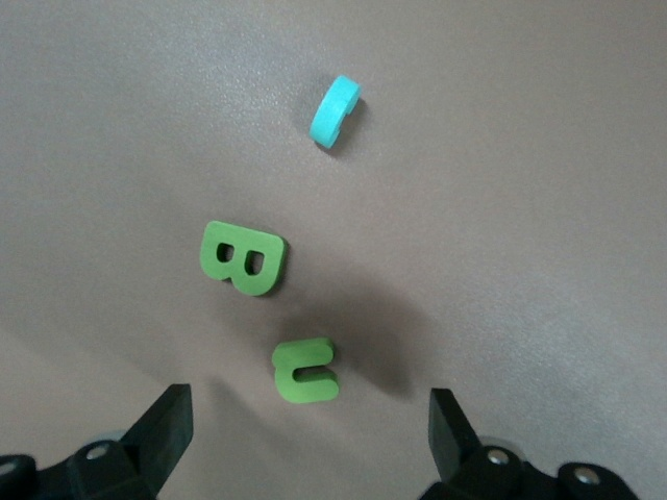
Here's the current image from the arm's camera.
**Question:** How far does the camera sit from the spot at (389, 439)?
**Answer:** 166 millimetres.

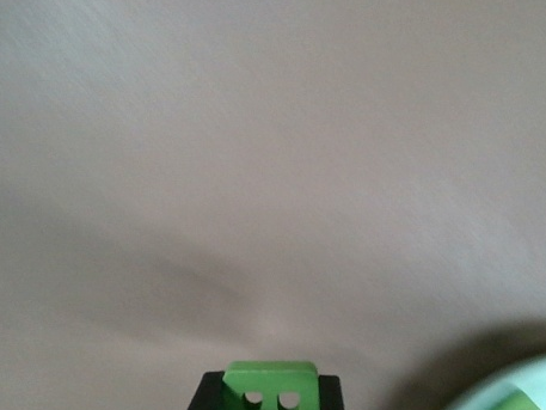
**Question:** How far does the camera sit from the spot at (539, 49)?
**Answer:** 207 millimetres.

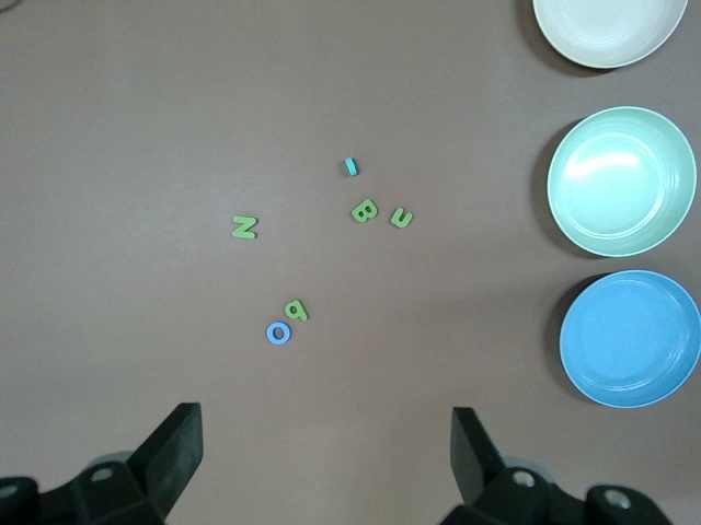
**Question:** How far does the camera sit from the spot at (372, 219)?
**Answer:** 595 millimetres.

